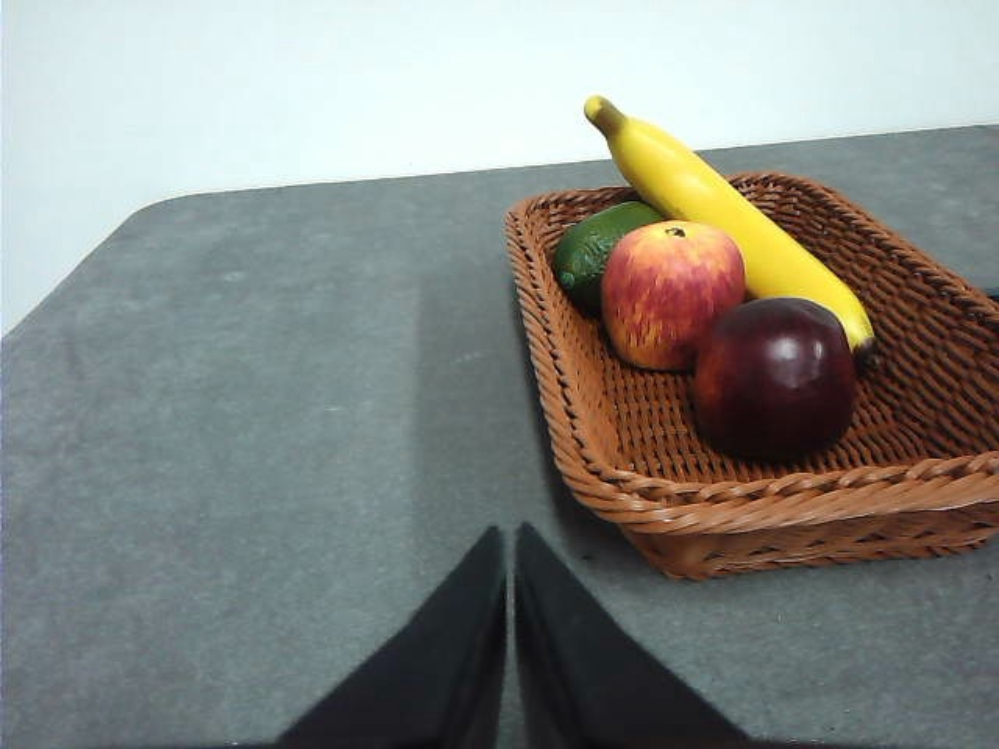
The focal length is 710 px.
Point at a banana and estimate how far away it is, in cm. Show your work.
Location: (726, 216)
Edges: (585, 103), (861, 344)
Size in the image = √((861 − 585)² + (344 − 103)²) = 366 px
Real size ≈ 18.9 cm
Depth = focal length × real size / size in the image = 710 × 18.9 / 366 = 36.7 cm
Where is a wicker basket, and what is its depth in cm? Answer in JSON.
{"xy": [750, 506], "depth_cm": 20.8}
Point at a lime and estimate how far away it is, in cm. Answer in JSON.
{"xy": [601, 248], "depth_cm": 38.5}
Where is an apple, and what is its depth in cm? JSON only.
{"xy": [671, 291], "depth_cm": 32.3}
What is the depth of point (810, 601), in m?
0.251
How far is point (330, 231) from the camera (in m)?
0.588
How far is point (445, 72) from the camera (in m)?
0.653
